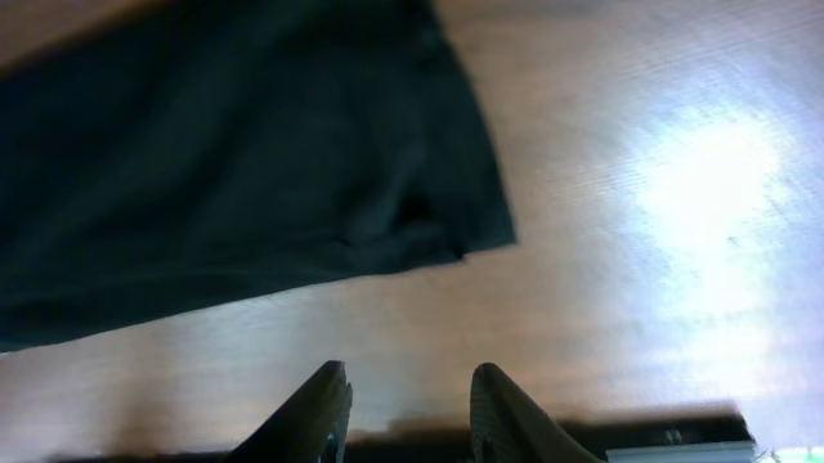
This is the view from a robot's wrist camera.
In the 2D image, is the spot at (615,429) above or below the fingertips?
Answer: below
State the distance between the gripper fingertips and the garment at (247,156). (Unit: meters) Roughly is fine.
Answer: 0.16
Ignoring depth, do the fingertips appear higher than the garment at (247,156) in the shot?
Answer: no
